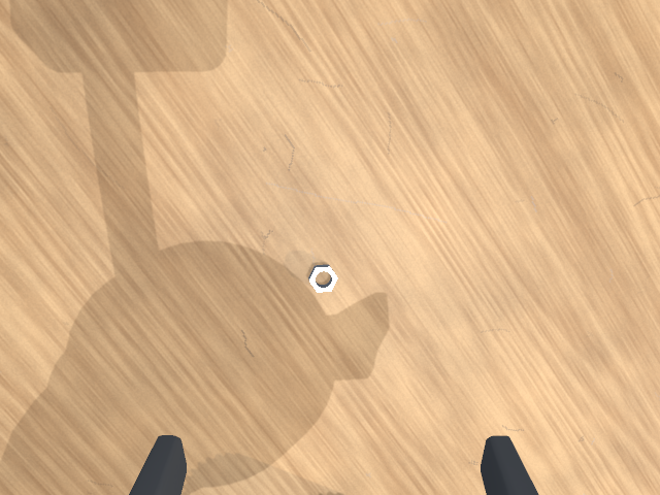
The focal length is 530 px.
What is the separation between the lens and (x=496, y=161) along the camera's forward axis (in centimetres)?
20.5

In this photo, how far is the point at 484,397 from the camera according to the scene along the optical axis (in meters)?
0.221

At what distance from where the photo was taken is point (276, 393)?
21.1cm

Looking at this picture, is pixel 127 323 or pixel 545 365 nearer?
pixel 127 323

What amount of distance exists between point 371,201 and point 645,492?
18.3 cm

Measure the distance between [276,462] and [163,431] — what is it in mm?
47

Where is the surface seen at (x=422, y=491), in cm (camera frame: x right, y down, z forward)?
(3.9, 10.4, 22.5)

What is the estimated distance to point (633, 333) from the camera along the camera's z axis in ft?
0.733

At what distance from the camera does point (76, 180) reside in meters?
0.190

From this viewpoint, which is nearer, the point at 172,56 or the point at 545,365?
the point at 172,56

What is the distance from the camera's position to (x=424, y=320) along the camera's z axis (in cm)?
21.3

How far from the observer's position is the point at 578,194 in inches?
8.30

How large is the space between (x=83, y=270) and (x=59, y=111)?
0.057 m

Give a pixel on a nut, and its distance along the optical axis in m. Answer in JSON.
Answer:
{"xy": [328, 285], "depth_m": 0.202}

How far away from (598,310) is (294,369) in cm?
12.9

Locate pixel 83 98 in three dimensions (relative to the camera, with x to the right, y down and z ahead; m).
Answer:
(-0.087, -0.053, 0.186)

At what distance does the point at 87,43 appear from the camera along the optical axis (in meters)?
0.183
